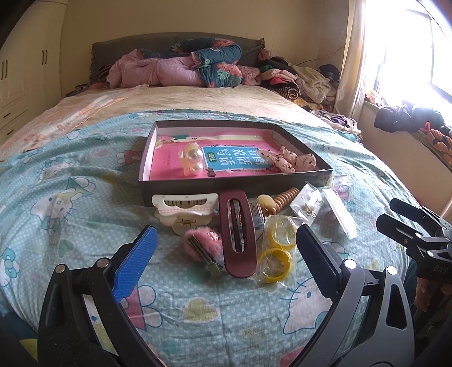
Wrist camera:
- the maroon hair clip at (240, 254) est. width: 31 mm
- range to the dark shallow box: 230 mm
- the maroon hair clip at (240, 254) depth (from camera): 150 mm
